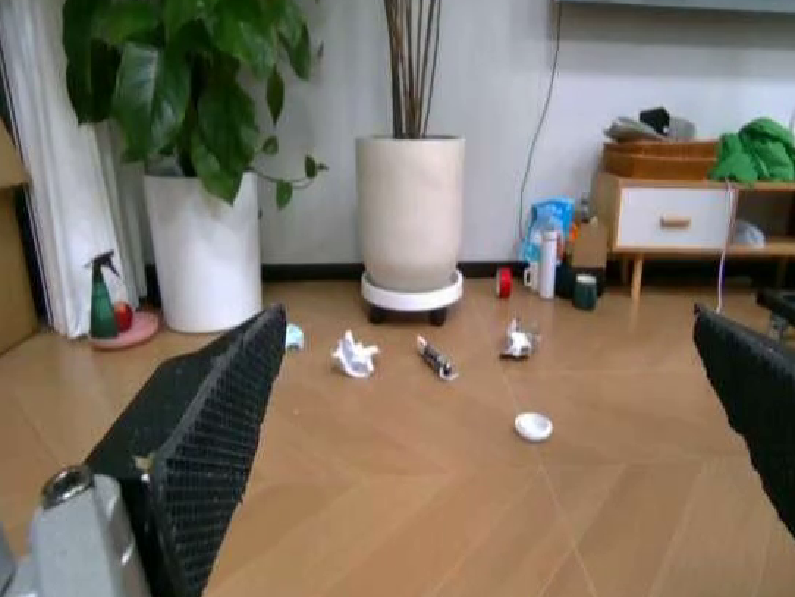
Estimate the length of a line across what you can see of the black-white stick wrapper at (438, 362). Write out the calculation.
True size ≈ 17.1 cm
Edge pixels: (416, 340), (454, 377)
Size in pixels = √((454 - 416)² + (377 - 340)²) = 53 px
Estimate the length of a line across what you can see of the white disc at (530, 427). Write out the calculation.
True size ≈ 9.6 cm
Edge pixels: (514, 427), (552, 427)
Size in pixels = 552 - 514 = 38 px
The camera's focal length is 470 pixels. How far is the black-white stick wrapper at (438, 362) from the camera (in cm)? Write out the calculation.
Distance from the camera = focal length · true size / size in pixels = 470 · 17.1 / 53 = 151.6 cm
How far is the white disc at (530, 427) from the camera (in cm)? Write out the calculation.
Distance from the camera = focal length · true size / size in pixels = 470 · 9.6 / 38 = 118.7 cm
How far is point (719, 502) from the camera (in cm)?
100.2
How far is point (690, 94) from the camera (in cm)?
216.4
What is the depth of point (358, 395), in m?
1.339
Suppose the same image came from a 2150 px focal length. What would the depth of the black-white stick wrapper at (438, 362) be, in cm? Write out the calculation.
Distance from the camera = focal length · true size / size in pixels = 2150 · 17.1 / 53 = 693.7 cm
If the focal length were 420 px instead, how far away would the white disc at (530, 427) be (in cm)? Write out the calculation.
Distance from the camera = focal length · true size / size in pixels = 420 · 9.6 / 38 = 106.1 cm
